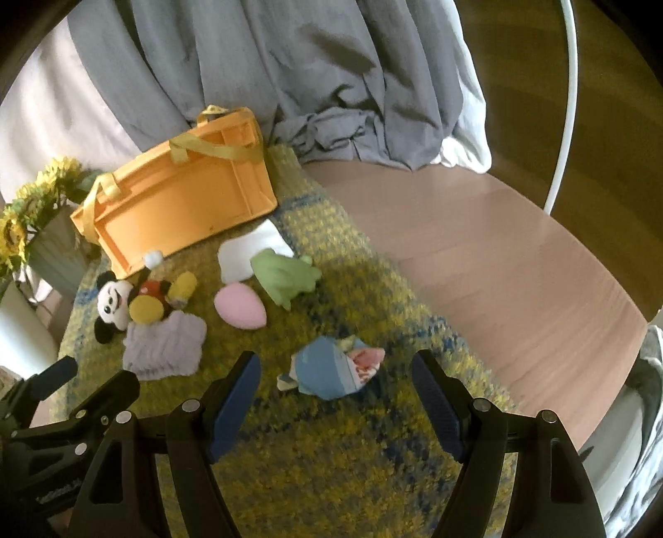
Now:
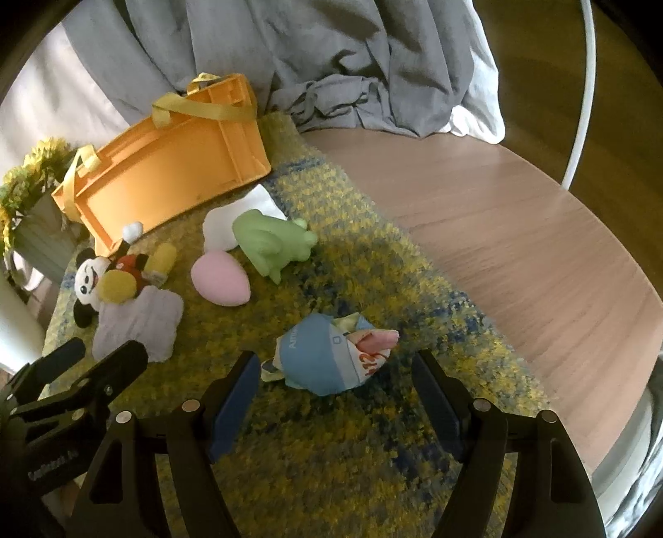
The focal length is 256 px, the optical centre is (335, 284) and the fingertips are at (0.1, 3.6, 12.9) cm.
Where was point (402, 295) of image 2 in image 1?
[391, 320]
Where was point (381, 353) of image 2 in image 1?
[373, 366]
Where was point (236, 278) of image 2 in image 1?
[254, 306]
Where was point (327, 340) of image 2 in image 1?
[331, 356]
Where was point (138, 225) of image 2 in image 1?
[158, 253]
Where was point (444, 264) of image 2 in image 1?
[427, 293]
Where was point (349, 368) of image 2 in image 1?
[348, 378]
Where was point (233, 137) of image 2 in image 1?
[243, 175]
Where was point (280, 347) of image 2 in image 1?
[295, 362]
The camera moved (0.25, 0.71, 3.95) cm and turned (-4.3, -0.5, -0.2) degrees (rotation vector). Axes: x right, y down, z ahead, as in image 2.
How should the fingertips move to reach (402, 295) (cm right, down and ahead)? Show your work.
In image 1: (391, 320)
Lens distortion: small
With the camera's turn undone = (391, 320) rotated by (4.3, 0.5, 0.2) degrees = (393, 301)
Disparity in x = 393 - 402 = -9 px, too small to triangulate
Depth ≈ 16.3 cm
Right of the camera = (x - centre x) × depth / focal length = (402 - 335) × 16.3 / 256 = 4.3 cm
Down from the camera = (y - centre y) × depth / focal length = (295 - 284) × 16.3 / 256 = 0.7 cm
From the fingertips = (right, down, depth) - fingertips = (4.3, 0.7, 16.3) - (0.1, 3.6, 12.9) = (4.2, -2.9, 3.4) cm
Would closing now pinch that exact spot? no
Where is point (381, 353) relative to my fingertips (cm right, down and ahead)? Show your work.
In image 1: (373, 366)
Lens distortion: small
With the camera's turn undone = (373, 366) rotated by (4.3, 0.5, 0.2) degrees = (374, 345)
Disparity in y = 345 - 353 = -8 px, too small to triangulate
Depth ≈ 11.3 cm
Right of the camera ≈ 2.1 cm
Down from the camera ≈ 3.2 cm
From the fingertips = (right, down, depth) - fingertips = (2.1, 3.2, 11.3) - (0.1, 3.6, 12.9) = (2.0, -0.4, -1.6) cm
Would closing now pinch that exact spot? maybe
